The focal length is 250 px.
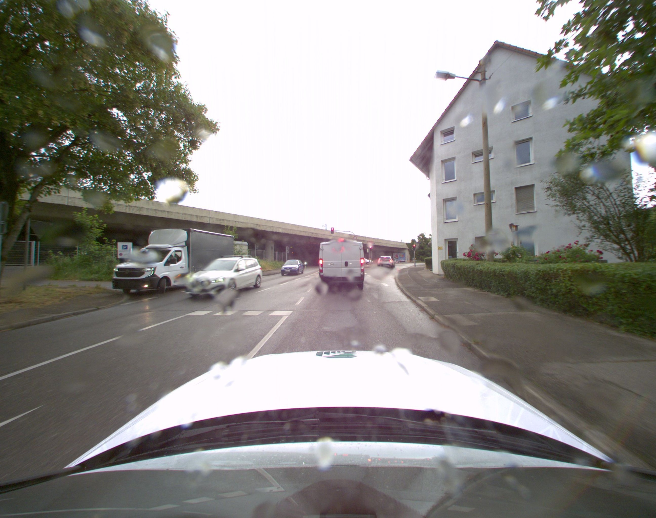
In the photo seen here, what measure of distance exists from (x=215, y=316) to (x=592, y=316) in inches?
327

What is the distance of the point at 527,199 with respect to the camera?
1414 centimetres

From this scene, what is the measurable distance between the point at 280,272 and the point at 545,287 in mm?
23373

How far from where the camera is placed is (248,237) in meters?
41.5

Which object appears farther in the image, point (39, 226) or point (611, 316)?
point (39, 226)

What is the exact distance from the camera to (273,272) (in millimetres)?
25035

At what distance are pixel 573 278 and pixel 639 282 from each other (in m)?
1.18

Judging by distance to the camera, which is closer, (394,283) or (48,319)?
(48,319)

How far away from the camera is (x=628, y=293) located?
3946 millimetres

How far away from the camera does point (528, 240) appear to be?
14.1 meters

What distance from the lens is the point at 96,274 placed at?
16.4 metres

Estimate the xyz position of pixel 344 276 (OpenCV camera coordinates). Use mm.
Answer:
(527, 833, 10842)

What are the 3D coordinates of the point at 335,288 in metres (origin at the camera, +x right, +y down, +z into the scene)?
(0.14, 1.44, 11.52)

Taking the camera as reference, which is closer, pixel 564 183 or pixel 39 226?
pixel 564 183

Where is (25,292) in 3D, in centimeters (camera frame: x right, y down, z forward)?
(-1116, 124, 891)

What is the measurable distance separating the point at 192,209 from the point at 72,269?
1531cm

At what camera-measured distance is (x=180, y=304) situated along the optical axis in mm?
8365

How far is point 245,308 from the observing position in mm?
7251

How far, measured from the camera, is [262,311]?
269 inches

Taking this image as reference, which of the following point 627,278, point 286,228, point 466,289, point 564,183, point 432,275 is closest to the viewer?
point 627,278

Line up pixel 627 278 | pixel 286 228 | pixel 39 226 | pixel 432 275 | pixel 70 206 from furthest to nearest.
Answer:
pixel 286 228 > pixel 70 206 > pixel 432 275 > pixel 39 226 > pixel 627 278

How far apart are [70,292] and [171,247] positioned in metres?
3.96

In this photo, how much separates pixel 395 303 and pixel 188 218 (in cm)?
3049
